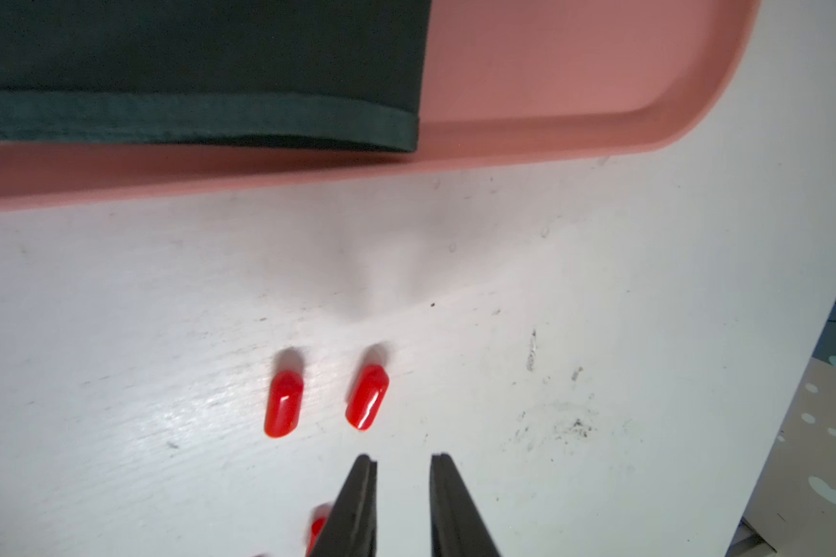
Please say distance from gripper finger tip until the pink tray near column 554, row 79.
4.9 in
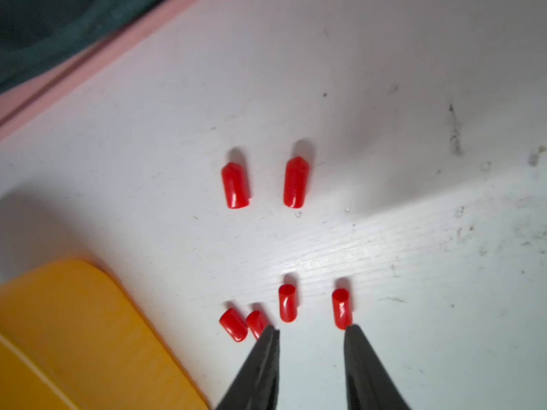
Please say distance from gripper finger tip until the pink tray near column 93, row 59.
7.0 in
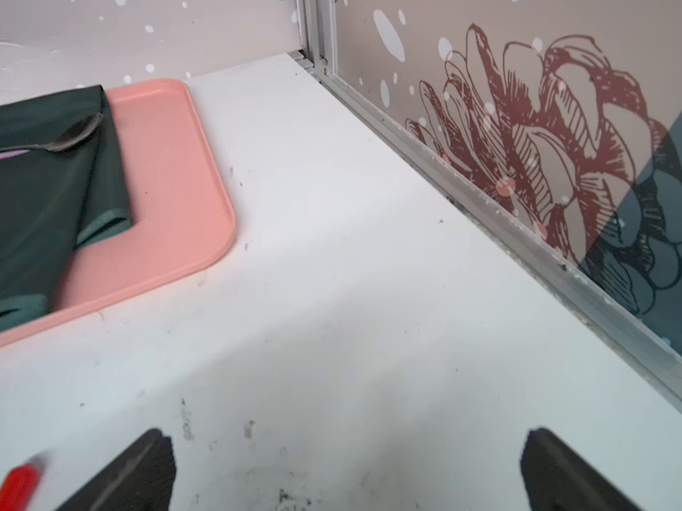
Please say distance from gripper finger tip until the pink tray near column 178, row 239.
8.2 in
